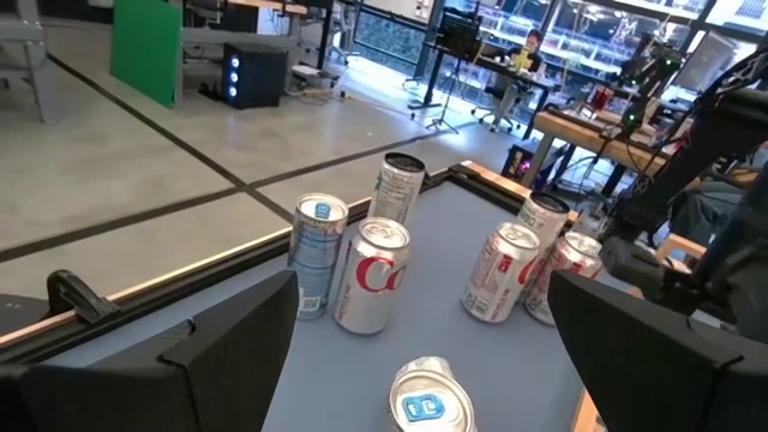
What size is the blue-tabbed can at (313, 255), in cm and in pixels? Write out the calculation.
Actual span: about 13.9 cm
Edge pixels: (303, 318), (324, 195)
Span in the image = sqrt((324 - 303)^2 + (318 - 195)^2) = 125 px
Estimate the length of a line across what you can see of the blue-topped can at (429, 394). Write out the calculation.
Actual span: about 5.0 cm
Edge pixels: (390, 394), (467, 394)
Span in the image = 467 - 390 = 77 px
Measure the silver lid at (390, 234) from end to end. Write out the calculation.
Actual span: about 5.4 cm
Edge pixels: (359, 224), (408, 241)
Span in the image = sqrt((408 - 359)^2 + (241 - 224)^2) = 52 px
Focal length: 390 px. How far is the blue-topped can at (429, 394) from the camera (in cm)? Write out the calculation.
Depth = focal length * actual span / span in the image = 390 * 5.0 / 77 = 25.3 cm
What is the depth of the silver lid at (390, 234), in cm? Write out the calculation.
Depth = focal length * actual span / span in the image = 390 * 5.4 / 52 = 40.5 cm
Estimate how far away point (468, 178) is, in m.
0.892
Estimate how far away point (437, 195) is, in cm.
83.3
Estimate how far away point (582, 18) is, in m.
3.188
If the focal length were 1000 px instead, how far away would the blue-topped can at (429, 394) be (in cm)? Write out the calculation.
Depth = focal length * actual span / span in the image = 1000 * 5.0 / 77 = 64.9 cm
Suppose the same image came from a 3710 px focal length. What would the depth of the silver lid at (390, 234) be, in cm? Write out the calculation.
Depth = focal length * actual span / span in the image = 3710 * 5.4 / 52 = 385.3 cm
